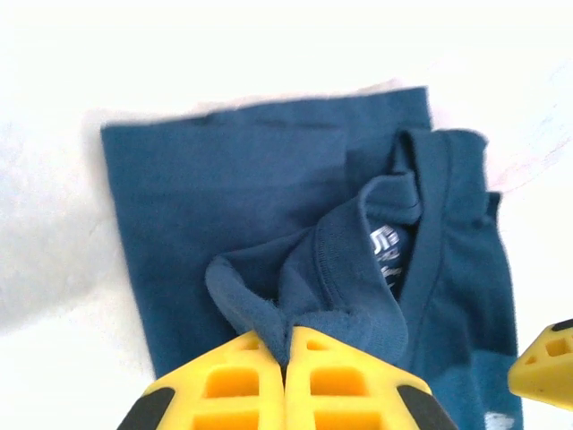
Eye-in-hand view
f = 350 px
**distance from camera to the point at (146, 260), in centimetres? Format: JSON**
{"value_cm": 13.6}

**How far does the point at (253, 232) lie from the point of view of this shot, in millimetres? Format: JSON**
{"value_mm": 154}

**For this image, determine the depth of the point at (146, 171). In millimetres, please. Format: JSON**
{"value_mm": 136}

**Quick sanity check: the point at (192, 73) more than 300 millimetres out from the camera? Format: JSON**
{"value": false}

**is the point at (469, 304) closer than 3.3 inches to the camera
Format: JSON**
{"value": false}

